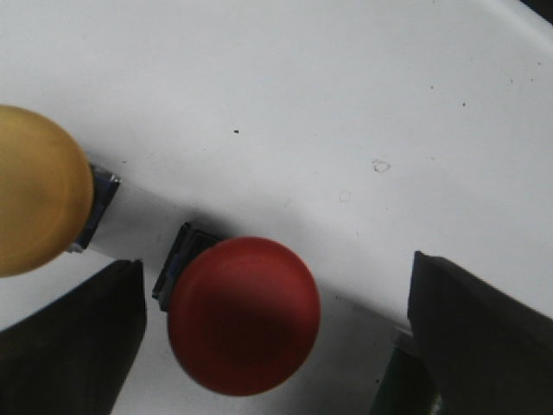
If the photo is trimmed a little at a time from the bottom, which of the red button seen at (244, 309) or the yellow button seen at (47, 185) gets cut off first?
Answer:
the red button
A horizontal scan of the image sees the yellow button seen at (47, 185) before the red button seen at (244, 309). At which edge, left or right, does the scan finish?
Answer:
right
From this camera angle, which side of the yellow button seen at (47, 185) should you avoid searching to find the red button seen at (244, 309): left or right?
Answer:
left
